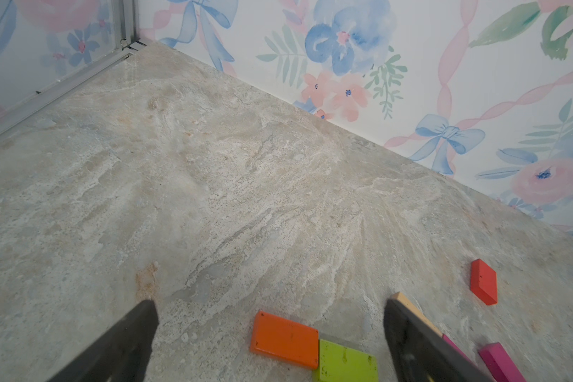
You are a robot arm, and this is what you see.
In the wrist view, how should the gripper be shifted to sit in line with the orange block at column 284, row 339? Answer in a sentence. Correction is 1.1 centimetres to the right and 13.0 centimetres down.
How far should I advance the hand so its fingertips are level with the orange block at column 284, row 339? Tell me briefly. Estimated 6.4 centimetres.
